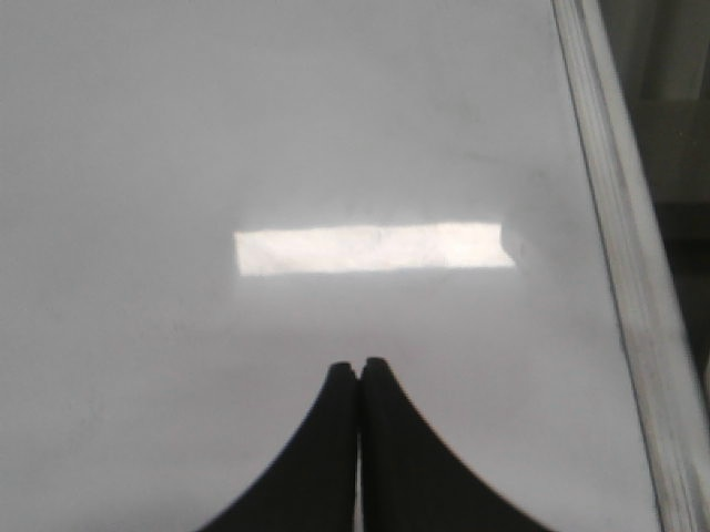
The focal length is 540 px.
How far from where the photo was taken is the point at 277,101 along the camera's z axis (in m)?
0.241

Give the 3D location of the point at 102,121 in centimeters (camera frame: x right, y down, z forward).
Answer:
(-11.0, -5.7, 23.5)

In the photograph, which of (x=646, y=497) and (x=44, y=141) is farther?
(x=44, y=141)

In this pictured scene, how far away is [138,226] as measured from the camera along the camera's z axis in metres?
0.213

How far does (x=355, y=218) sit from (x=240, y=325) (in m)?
0.061

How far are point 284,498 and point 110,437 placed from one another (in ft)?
0.453

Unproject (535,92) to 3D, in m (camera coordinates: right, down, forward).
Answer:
(0.077, -0.071, 0.238)

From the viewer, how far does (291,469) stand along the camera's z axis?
74 mm

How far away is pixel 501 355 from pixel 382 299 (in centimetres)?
4.6

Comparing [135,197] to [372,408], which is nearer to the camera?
[372,408]

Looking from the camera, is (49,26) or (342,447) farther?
(49,26)

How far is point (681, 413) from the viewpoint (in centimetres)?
17.6

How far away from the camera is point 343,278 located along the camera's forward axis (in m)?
0.204

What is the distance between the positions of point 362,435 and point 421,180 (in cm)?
14.8

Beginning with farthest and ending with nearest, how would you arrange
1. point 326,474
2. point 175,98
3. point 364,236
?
point 175,98, point 364,236, point 326,474

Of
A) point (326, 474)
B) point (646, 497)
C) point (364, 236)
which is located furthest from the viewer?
point (364, 236)

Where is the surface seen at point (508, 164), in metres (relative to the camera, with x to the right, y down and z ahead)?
(0.061, -0.037, 0.223)

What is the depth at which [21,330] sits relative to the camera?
0.196 metres

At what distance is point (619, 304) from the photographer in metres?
0.192

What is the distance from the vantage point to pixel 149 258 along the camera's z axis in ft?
0.679

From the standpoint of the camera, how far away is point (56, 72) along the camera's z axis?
0.247 metres

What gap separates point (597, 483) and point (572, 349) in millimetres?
43

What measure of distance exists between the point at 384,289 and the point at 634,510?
0.105 metres
